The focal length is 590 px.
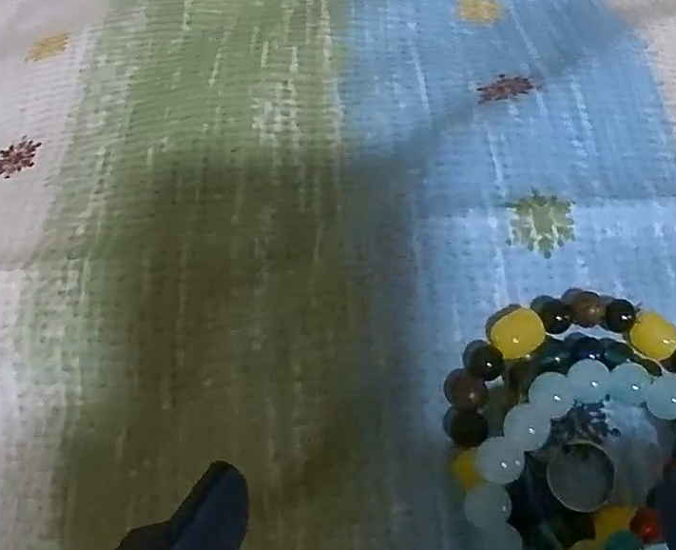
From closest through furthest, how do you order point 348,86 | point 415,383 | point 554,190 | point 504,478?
point 504,478 < point 415,383 < point 554,190 < point 348,86

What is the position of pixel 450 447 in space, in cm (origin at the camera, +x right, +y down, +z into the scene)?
(2.8, 4.4, 14.2)

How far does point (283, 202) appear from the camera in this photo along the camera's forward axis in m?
0.181

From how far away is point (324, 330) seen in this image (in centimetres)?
16.0

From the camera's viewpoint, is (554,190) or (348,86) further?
(348,86)

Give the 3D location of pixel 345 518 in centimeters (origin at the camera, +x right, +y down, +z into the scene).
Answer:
(0.0, 5.9, 13.6)

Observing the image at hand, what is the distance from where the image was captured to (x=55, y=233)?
18.2 centimetres

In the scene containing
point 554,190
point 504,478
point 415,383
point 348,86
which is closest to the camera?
point 504,478

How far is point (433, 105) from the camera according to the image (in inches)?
7.66

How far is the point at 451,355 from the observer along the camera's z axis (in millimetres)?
152

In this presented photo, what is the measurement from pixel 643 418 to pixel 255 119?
0.511 feet

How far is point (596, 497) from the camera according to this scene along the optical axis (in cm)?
12.9

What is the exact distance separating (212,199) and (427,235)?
0.069 m

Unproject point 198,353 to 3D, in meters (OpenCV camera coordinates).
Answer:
(-0.040, 0.021, 0.160)

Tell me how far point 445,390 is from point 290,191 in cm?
7.9

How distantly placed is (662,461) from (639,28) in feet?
0.577

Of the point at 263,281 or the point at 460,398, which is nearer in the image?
the point at 460,398

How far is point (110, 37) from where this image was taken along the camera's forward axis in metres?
0.229

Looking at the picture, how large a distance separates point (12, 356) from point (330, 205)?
11.1 centimetres

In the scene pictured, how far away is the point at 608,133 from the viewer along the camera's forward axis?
0.589ft

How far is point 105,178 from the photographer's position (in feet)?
0.628

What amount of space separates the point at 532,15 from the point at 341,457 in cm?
18.7
